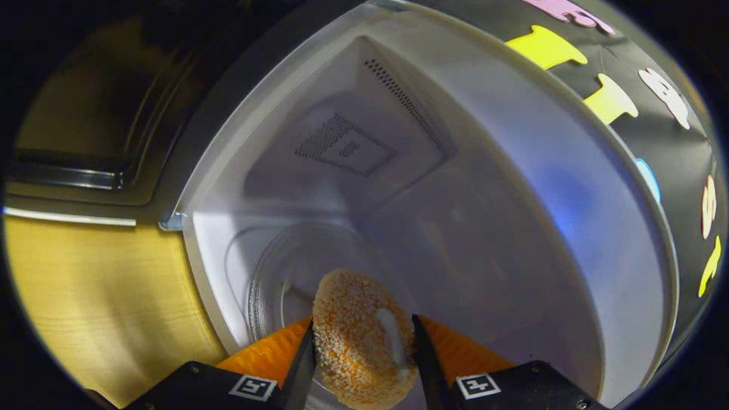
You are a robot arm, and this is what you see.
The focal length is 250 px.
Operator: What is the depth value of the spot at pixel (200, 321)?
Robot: ~13.3 cm
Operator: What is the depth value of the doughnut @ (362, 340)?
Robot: ~10.2 cm
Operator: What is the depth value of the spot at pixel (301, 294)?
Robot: ~18.2 cm
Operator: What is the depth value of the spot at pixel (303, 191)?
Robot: ~21.3 cm
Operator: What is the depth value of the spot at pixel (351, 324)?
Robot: ~10.7 cm
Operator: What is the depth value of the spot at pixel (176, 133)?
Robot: ~10.3 cm
